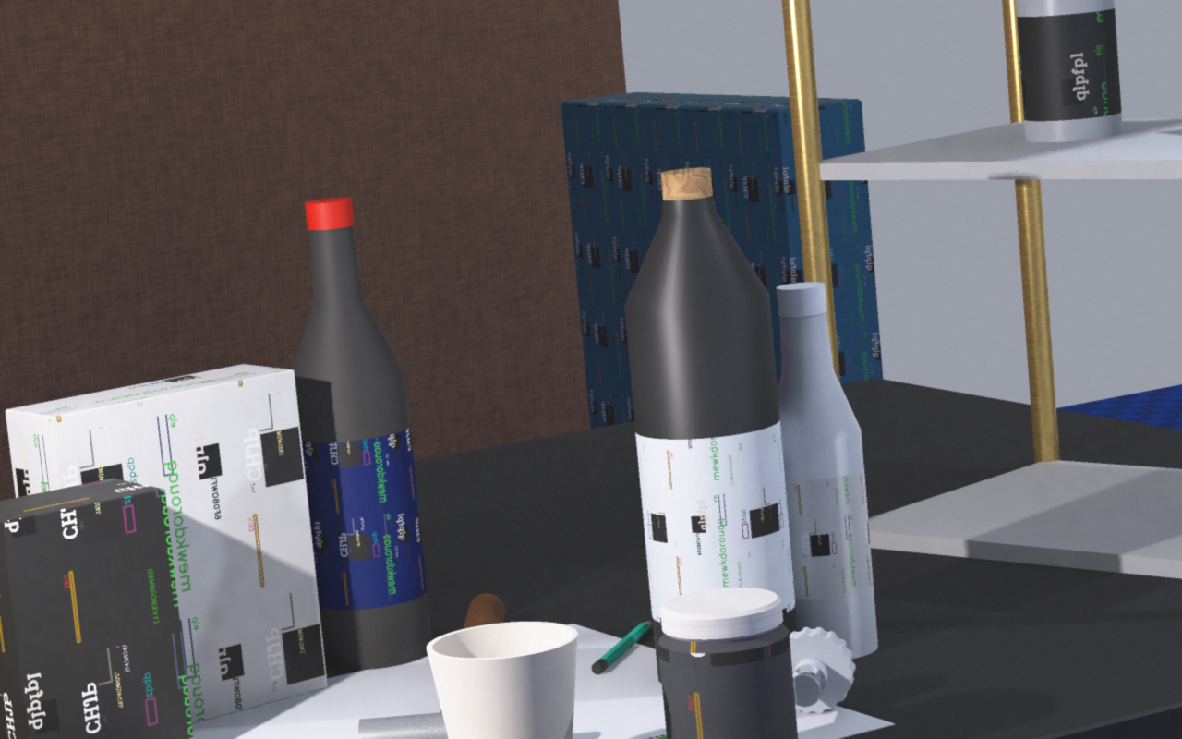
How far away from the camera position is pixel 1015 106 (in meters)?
2.425

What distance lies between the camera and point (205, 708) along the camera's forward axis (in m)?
1.952

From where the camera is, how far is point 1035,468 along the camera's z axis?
2.442 meters

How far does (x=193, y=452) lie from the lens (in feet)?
6.348

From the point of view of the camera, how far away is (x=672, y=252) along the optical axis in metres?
1.889

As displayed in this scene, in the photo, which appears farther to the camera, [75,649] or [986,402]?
[986,402]

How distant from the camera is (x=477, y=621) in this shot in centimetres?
204.0

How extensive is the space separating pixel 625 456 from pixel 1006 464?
1.167 feet

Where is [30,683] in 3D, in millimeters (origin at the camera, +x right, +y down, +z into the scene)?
(-318, 178, 1797)

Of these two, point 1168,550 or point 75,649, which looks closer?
point 75,649

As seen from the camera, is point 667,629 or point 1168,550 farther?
point 1168,550

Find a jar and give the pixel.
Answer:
(727, 666)

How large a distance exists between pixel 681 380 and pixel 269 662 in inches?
12.77

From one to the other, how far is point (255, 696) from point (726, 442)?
1.123 ft

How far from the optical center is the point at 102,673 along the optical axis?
1.823 metres

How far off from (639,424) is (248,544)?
0.845 ft

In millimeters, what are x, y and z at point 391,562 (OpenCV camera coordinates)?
(-129, 124, 2039)

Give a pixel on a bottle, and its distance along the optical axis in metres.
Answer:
(823, 478), 1.941 metres

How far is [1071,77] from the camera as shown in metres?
2.224
